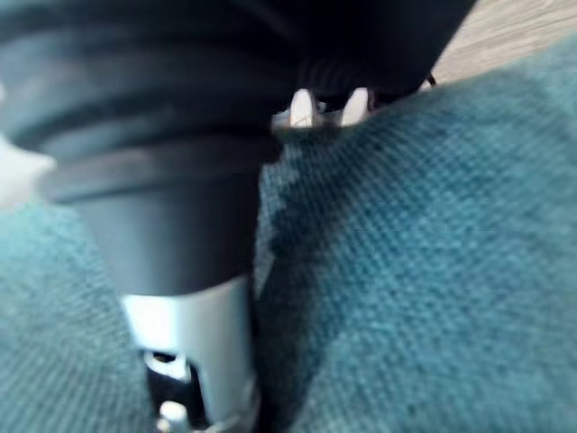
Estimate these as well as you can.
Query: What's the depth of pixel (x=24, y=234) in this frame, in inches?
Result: approx. 4.2 in
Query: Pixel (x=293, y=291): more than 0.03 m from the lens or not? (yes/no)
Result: yes
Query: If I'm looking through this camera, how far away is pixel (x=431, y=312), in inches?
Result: approx. 2.6 in
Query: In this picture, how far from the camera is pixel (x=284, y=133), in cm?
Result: approx. 9.8 cm
